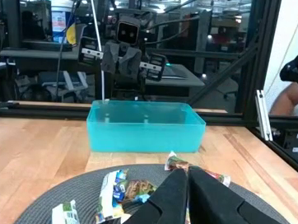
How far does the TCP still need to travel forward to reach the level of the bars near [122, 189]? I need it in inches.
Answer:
8.9
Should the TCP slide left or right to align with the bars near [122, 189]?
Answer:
left
